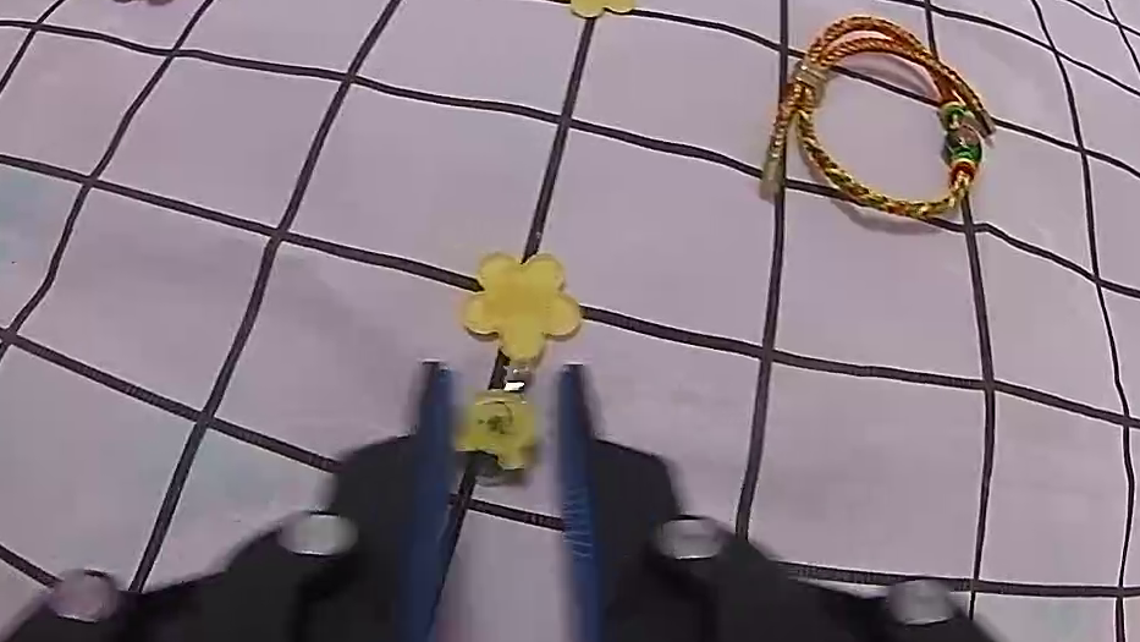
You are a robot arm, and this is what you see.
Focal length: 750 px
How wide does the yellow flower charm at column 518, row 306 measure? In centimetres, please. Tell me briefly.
2.0 centimetres or so.
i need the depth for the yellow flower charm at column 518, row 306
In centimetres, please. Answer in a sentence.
The camera is 13.0 centimetres from the yellow flower charm at column 518, row 306.
